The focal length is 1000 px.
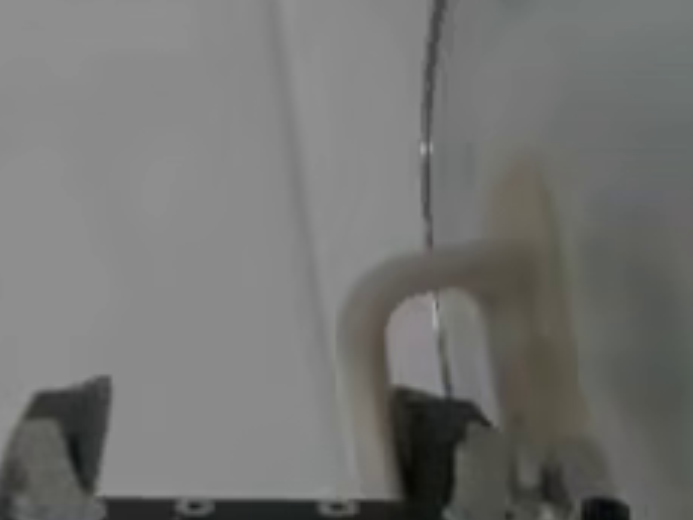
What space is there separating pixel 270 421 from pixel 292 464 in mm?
28

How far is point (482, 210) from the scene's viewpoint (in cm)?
31.1

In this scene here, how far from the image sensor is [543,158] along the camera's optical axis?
0.275 m

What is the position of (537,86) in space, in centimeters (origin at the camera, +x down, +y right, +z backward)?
(-4.5, 4.8, -26.2)

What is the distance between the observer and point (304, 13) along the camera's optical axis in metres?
0.509

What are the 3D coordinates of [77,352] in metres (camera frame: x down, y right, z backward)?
(0.052, -0.153, -0.553)

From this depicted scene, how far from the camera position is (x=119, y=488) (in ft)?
1.862

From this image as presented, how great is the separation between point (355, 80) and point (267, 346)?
0.641 ft

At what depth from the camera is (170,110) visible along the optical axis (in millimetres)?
553

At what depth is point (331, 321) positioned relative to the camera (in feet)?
1.880

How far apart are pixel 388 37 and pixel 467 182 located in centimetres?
8.8

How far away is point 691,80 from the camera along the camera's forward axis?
0.652ft

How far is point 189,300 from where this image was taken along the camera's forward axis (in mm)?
565

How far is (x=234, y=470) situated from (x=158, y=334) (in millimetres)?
90

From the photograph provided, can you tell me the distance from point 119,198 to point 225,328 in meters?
0.096

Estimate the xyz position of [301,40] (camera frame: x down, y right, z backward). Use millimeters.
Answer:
(-118, -25, -531)

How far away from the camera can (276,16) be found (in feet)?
1.846

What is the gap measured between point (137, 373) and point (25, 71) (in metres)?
0.182
